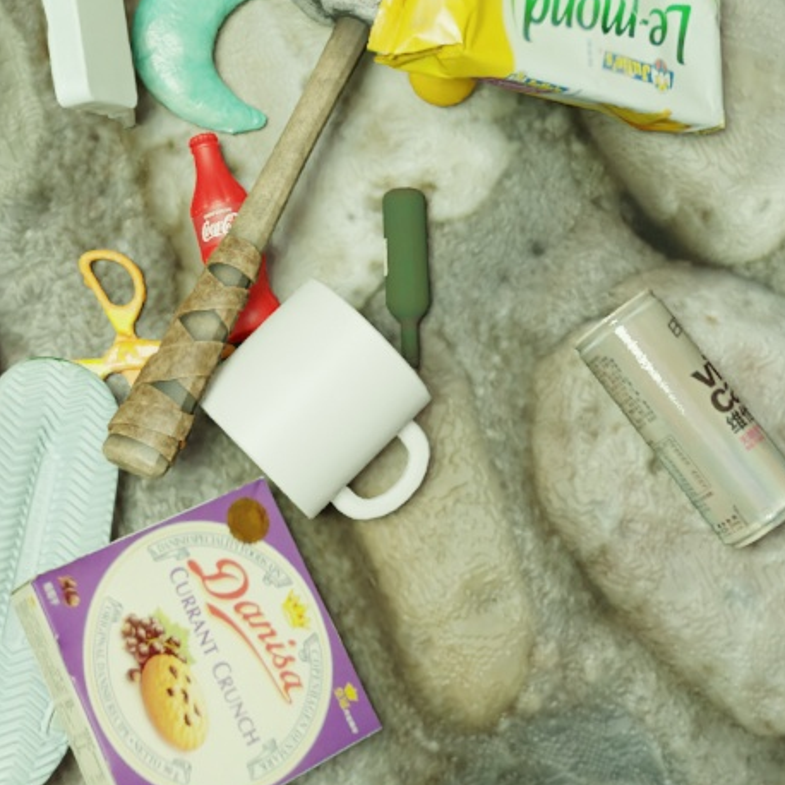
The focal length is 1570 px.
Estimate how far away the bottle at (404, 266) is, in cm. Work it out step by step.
Edges: (405, 187), (411, 366)
Real size ≈ 10.0 cm
Size in the image = √((411 − 405)² + (366 − 187)²) = 179 px
Depth = focal length × real size ÷ size in the image = 1570 × 10.0 ÷ 179 = 87.7 cm
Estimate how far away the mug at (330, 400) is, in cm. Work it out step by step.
Edges: (254, 333), (412, 494)
Real size ≈ 12.0 cm
Size in the image = √((412 − 254)² + (494 − 333)²) = 226 px
Depth = focal length × real size ÷ size in the image = 1570 × 12.0 ÷ 226 = 83.4 cm
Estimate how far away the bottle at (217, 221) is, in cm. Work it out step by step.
Edges: (194, 134), (256, 329)
Real size ≈ 11.5 cm
Size in the image = √((256 − 194)² + (329 − 134)²) = 205 px
Depth = focal length × real size ÷ size in the image = 1570 × 11.5 ÷ 205 = 88.1 cm
